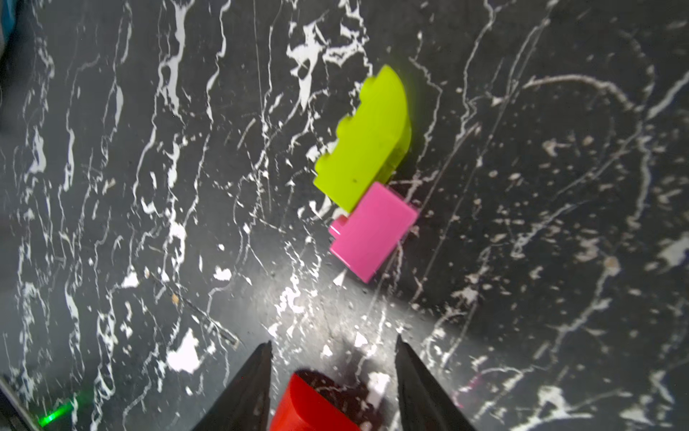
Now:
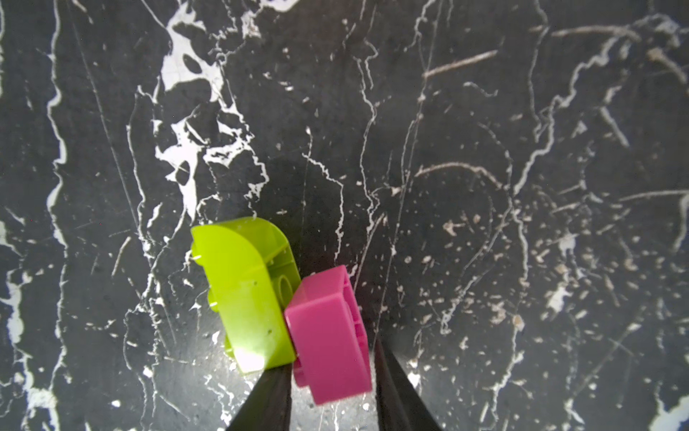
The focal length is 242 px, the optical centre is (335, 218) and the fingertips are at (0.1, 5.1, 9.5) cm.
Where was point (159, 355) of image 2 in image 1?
[256, 217]
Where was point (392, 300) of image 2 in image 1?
[465, 211]
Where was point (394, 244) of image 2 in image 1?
[481, 155]
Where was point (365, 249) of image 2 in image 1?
[449, 156]
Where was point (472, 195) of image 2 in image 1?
[589, 114]
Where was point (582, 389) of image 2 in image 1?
[682, 364]
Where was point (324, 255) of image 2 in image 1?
[408, 156]
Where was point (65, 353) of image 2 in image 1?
[197, 201]
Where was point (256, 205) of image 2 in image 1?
[357, 103]
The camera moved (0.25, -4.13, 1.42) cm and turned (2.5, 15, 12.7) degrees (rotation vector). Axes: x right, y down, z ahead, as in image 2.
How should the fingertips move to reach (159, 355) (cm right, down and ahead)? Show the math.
Match in image 1: (256, 217)
Lens distortion: small, but non-square pixels can throw off triangulation
Depth by eye ~ 11.6 cm
Right of the camera ~ -8.5 cm
Down from the camera ~ 6.1 cm
From the fingertips = (right, down, depth) - fingertips = (-8.5, 6.1, 11.6) - (0.1, 5.1, 9.5) = (-8.6, 1.0, 2.1) cm
Between the fingers? no
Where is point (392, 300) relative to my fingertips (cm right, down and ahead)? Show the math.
Match in image 1: (465, 211)
Lens distortion: small
With the camera's turn undone = (465, 211) rotated by (-2.5, -15, -12.7) degrees = (389, 203)
Shift in y = 203 - 300 = -97 px
Pixels from centre = 203 - 218 = -15 px
Depth = (focal length * move down - pixels from centre * move ahead) / shift = (242 * (-4.13) - (-15) * 1.42) / (-97) = (-999.46 - (-21.3)) / (-97) = -978.16 / (-97) = 10.1 cm
Right of the camera ~ 2.4 cm
Down from the camera ~ 3.2 cm
From the fingertips = (right, down, depth) - fingertips = (2.4, 3.2, 10.1) - (0.1, 5.1, 9.5) = (2.3, -1.9, 0.6) cm
Between the fingers? maybe
